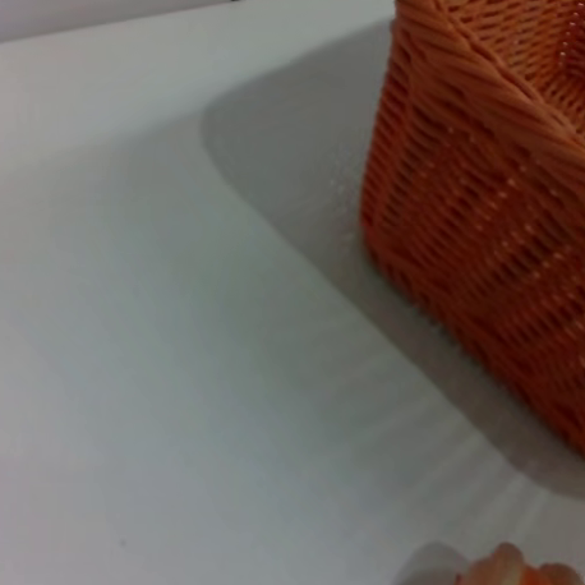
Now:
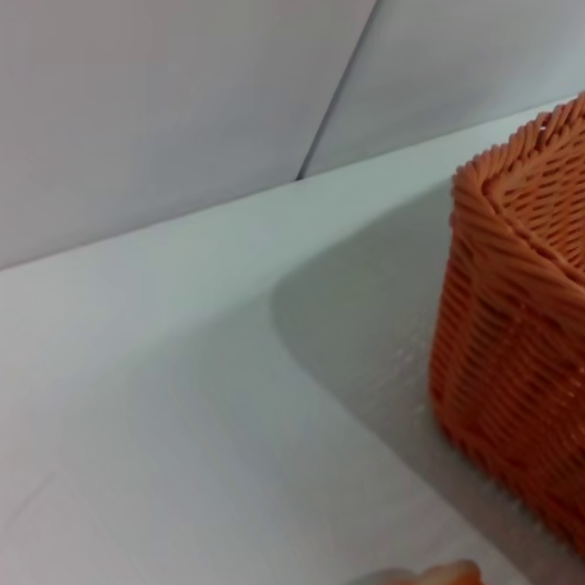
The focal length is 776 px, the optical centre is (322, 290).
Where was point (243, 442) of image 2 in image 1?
[168, 253]
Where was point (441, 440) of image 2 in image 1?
[368, 266]
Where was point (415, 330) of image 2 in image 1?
[349, 162]
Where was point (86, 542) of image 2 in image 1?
[1, 333]
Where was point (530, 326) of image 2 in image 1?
[463, 136]
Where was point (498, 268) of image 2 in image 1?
[436, 71]
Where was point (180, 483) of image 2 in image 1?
[101, 286]
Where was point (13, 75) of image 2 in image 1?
out of view
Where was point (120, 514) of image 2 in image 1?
[37, 310]
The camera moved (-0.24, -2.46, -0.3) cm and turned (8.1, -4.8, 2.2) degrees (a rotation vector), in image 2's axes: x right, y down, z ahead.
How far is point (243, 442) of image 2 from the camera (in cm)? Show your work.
In image 1: (168, 253)
Lens distortion: small
Corrected for the turn = (168, 253) rotated by (-8.1, 4.8, -2.2) degrees = (235, 367)
Parallax in y = 367 - 442 = -75 px
Pixels from centre = 367 - 290 = 77 px
Depth = (focal length · move down - pixels from centre · move ahead) / parallax = (776 · (-2.46) - 77 · (-0.3)) / (-75) = (-1908.96 - (-23.1)) / (-75) = -1885.86 / (-75) = 25.1 cm
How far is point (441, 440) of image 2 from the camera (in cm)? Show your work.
In image 1: (368, 266)
Lens distortion: small
Corrected for the turn = (368, 266) rotated by (-8.1, 4.8, -2.2) degrees = (435, 373)
Parallax in y = 373 - 440 = -67 px
Pixels from centre = 373 - 290 = 83 px
Depth = (focal length · move down - pixels from centre · move ahead) / parallax = (776 · (-2.46) - 83 · (-0.3)) / (-67) = (-1908.96 - (-24.9)) / (-67) = -1884.06 / (-67) = 28.1 cm
